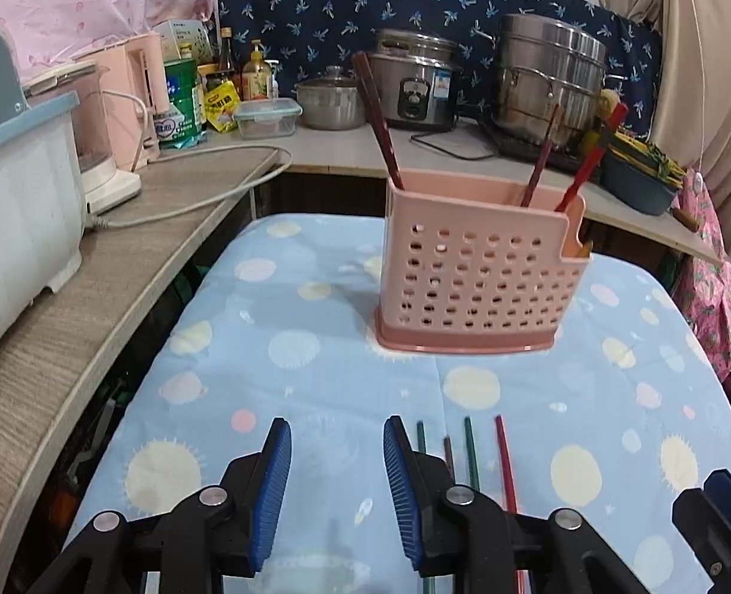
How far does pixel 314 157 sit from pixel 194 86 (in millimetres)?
332

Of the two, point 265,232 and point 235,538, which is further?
point 265,232

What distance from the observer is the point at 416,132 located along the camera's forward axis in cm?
84.0

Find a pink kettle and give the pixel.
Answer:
(126,100)

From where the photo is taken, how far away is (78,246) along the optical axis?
28.1 centimetres

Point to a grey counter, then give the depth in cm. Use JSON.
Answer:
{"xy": [55, 326], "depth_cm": 23.0}

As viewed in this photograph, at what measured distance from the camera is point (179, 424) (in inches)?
9.71

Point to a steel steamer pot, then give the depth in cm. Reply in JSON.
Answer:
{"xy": [548, 82], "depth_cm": 62.7}

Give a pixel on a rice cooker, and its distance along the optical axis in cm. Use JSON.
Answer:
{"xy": [414, 88], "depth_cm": 76.5}

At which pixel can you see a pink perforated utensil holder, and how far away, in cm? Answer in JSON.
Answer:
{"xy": [477, 279], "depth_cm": 28.0}

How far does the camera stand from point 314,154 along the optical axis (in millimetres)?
646

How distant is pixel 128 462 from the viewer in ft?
0.699

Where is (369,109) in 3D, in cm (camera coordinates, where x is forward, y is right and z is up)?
(25.0, 0.5, 14.2)

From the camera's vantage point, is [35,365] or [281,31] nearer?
[35,365]

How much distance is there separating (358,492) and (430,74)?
33.92 inches

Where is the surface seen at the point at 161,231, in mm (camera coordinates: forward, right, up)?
(354, -222, 77)

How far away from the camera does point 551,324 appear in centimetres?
32.5

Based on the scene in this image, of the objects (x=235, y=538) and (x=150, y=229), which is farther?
(x=150, y=229)

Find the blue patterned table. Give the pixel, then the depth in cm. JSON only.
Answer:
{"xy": [335, 374], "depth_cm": 30.0}

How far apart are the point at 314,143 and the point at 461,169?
0.301 m

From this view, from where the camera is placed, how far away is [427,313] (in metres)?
0.305

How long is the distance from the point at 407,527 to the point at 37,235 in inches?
13.01

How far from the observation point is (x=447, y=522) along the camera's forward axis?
0.227 feet
